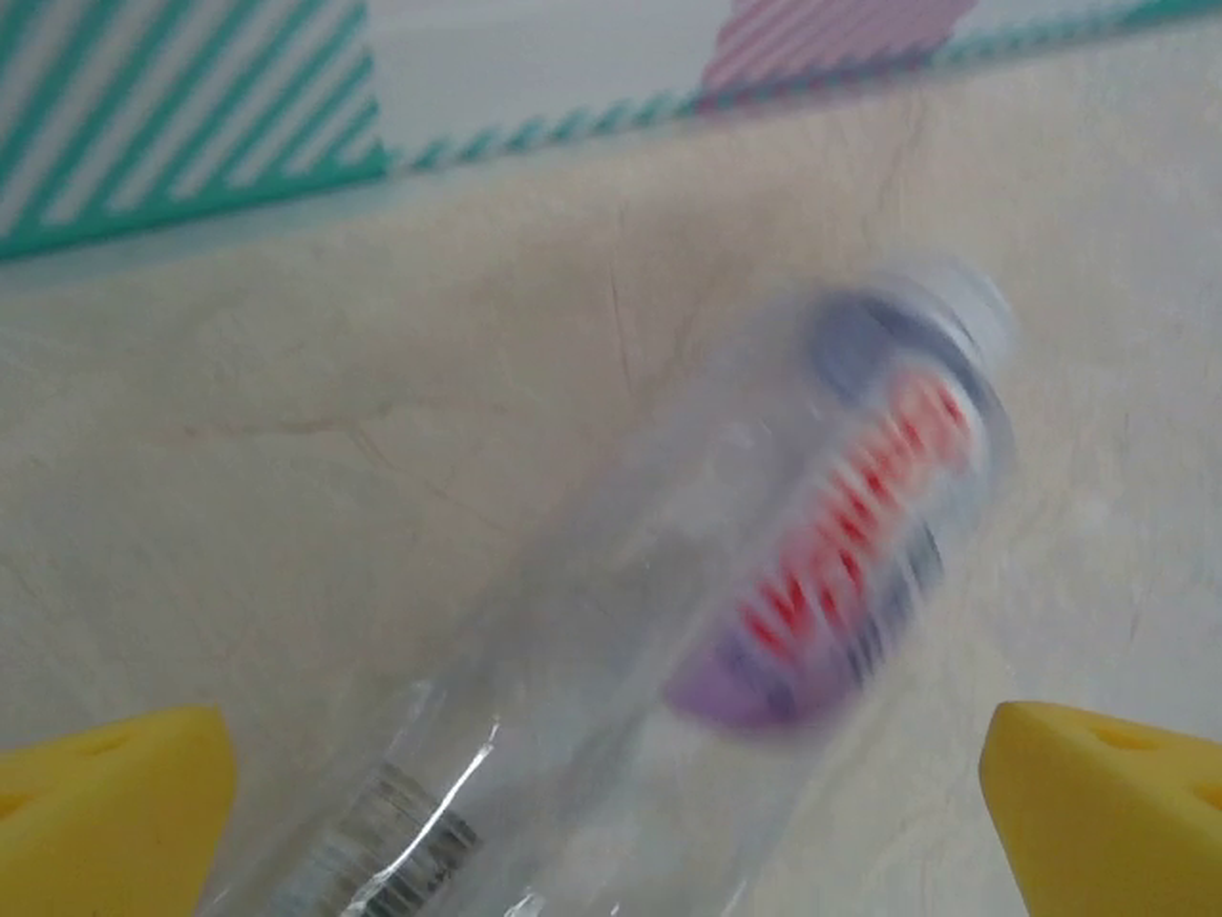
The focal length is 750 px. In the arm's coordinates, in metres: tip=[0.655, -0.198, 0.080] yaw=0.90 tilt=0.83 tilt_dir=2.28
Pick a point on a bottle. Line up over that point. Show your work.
Bottle: pixel (663, 663)
Spot straight below the gripper: (551, 744)
Error right in the image ≈ 0.022 m
Error up in the image ≈ 0.015 m
Image right, in the arm's axes = (cos(yaw), sin(yaw)) = (cos(0.90), sin(0.90)) = (0.622, 0.783)
Image up, in the arm's axes = (-sin(yaw), cos(yaw)) = (-0.783, 0.622)
Move = error right · image right + error up · image up = 0.022 · (0.622, 0.783) + 0.015 · (-0.783, 0.622) = (0.002, 0.027) m
Goal = tip + move = (0.655, -0.198) + (0.002, 0.027) = (0.657, -0.171) m
Distance to move = √(0.002² + 0.027²) = 0.027 m
Lined up before moving (within 0.02 m)? 0.027 ≥ 0.02, so no
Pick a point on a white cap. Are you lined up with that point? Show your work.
White cap: pixel (944, 287)
Spot straight below the gripper: (551, 744)
Error right in the image ≈ 0.097 m
Error up in the image ≈ 0.106 m
Image right, in the arm's axes = (cos(yaw), sin(yaw)) = (cos(0.90), sin(0.90)) = (0.622, 0.783)
Image up, in the arm's axes = (-sin(yaw), cos(yaw)) = (-0.783, 0.622)
Move = error right · image right + error up · image up = 0.097 · (0.622, 0.783) + 0.106 · (-0.783, 0.622) = (-0.023, 0.142) m
Goal = tip + move = (0.655, -0.198) + (-0.023, 0.142) = (0.632, -0.056) m
Distance to move = √((-0.023)² + 0.142²) = 0.144 m
Lined up (within 0.02 m)? 0.144 ≥ 0.02, so no
